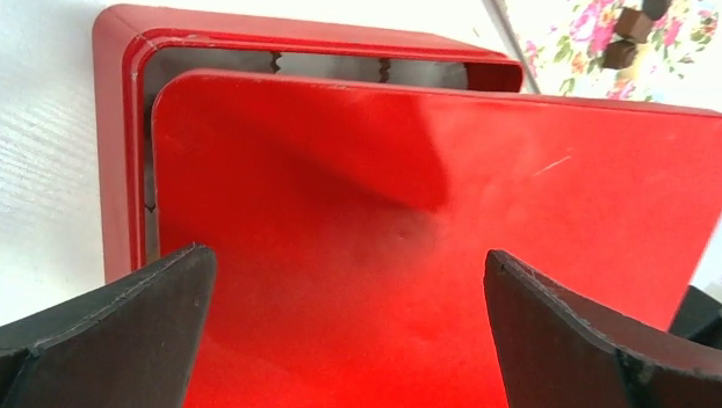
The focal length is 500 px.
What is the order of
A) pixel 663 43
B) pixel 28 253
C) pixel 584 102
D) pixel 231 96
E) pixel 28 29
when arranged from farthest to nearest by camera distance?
pixel 663 43, pixel 28 253, pixel 28 29, pixel 584 102, pixel 231 96

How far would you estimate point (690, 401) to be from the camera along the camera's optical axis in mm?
54

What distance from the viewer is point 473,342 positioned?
18.8 centimetres

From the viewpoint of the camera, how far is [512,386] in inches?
4.67

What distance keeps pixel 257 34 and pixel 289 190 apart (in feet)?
0.20

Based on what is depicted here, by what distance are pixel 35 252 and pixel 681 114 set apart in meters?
0.26

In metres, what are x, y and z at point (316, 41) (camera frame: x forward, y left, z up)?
(0.187, 0.017, 0.061)

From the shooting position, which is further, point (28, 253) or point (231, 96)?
point (28, 253)

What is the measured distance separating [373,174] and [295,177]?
0.02 metres

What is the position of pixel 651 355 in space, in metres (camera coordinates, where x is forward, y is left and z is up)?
(0.070, -0.041, -0.021)

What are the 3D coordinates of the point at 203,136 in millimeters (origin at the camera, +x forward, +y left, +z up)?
(136, 43, 18)

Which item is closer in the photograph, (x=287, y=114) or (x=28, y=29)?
(x=287, y=114)

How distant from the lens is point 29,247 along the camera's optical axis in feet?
0.72

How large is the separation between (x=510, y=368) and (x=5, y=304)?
8.77 inches

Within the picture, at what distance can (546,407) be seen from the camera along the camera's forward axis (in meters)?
0.10

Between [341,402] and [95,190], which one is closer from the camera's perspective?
[341,402]

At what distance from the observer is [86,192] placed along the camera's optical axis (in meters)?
0.22

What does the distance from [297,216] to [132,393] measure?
68 millimetres

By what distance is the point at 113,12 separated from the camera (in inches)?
7.31

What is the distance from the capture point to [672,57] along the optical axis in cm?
48.2

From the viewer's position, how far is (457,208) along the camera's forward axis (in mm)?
162

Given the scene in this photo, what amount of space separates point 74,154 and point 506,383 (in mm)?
194

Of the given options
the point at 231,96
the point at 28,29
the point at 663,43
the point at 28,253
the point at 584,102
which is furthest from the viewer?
the point at 663,43
